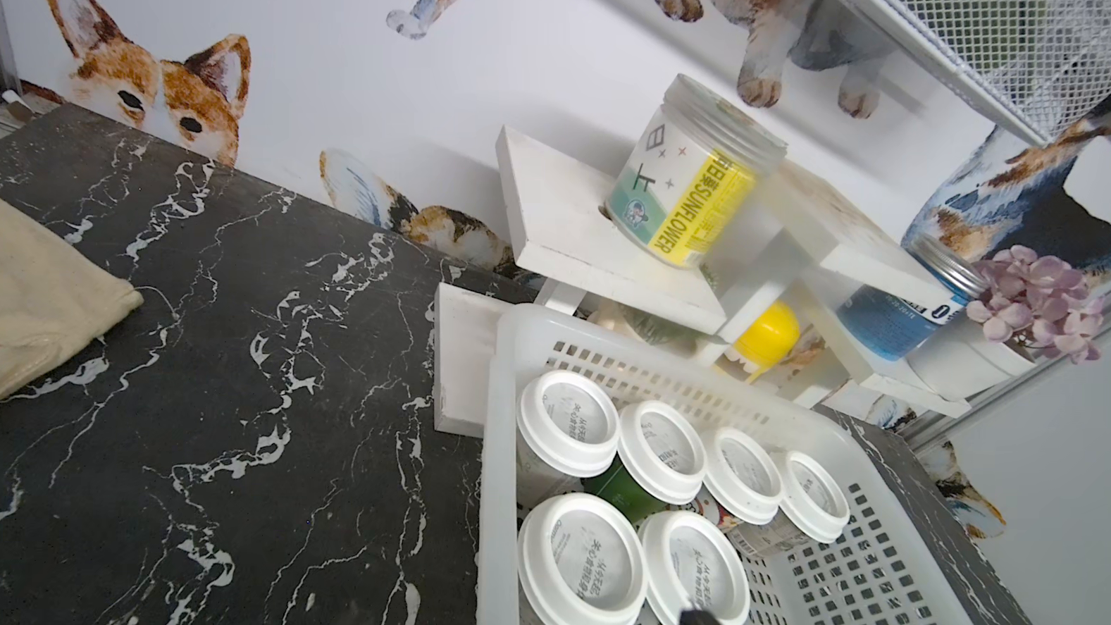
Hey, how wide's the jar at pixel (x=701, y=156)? approx. 0.075 m
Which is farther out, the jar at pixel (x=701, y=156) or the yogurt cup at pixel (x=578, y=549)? the jar
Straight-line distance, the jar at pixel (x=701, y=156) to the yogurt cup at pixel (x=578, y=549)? approx. 0.222 m
